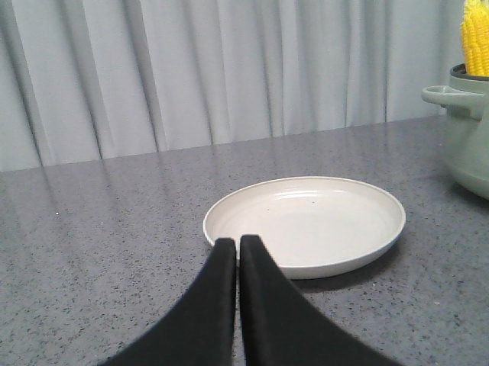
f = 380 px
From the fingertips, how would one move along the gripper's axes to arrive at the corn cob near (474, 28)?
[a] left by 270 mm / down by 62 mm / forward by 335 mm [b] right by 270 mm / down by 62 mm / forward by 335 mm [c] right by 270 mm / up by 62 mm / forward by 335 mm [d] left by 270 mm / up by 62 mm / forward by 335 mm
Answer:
[c]
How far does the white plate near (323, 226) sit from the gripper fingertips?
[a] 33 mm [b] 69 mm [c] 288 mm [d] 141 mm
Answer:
[c]
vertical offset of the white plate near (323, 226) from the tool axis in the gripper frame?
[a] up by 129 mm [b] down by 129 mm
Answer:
[b]
